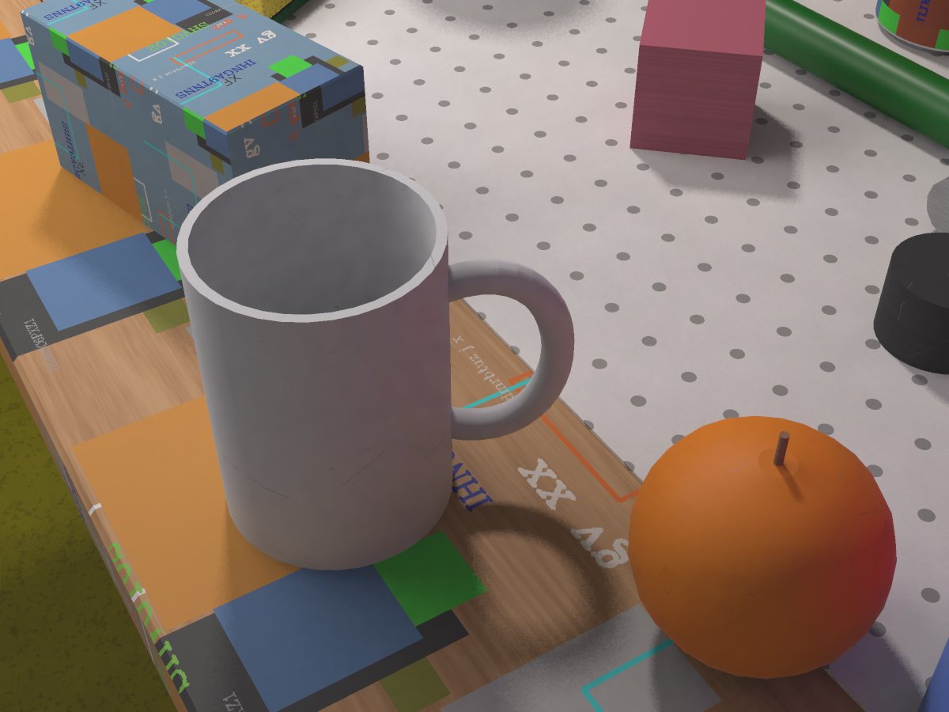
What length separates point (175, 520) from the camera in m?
0.398

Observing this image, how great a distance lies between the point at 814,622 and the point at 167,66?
29.7cm

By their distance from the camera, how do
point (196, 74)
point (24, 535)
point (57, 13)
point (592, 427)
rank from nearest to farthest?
point (592, 427)
point (196, 74)
point (57, 13)
point (24, 535)

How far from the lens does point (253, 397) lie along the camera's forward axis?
0.339 meters

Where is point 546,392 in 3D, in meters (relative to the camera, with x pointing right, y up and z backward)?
(0.021, -0.011, -0.382)

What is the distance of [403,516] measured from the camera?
1.242 ft

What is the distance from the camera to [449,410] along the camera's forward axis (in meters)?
0.381

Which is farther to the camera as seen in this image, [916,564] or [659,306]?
[659,306]

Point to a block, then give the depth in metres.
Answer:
[698, 77], 0.520 metres

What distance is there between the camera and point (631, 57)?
1.989 feet

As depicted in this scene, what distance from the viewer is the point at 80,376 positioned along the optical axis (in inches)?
17.56

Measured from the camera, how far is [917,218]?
511 millimetres

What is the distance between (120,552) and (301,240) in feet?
0.360

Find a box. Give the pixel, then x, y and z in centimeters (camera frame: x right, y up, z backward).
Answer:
(187, 98), at (-10.0, 9.0, -44.4)

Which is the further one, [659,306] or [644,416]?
[659,306]

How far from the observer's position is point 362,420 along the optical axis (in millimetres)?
344

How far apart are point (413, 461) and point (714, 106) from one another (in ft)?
0.786

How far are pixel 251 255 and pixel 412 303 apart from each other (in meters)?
0.073

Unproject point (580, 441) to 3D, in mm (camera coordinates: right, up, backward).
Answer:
(35, -28, -423)
